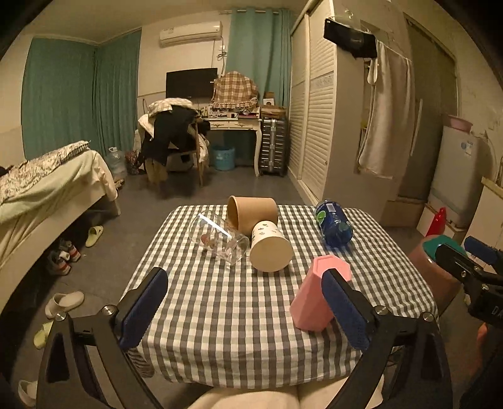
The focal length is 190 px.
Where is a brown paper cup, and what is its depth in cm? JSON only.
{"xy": [251, 212], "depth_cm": 37.6}
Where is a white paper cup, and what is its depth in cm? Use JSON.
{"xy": [270, 248], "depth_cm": 30.5}
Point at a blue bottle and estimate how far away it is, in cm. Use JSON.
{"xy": [334, 225], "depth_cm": 35.8}
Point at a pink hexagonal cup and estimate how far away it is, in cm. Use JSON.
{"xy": [314, 292], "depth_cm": 19.8}
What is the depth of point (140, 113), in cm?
239.5
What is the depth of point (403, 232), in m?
1.32
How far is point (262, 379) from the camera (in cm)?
18.9
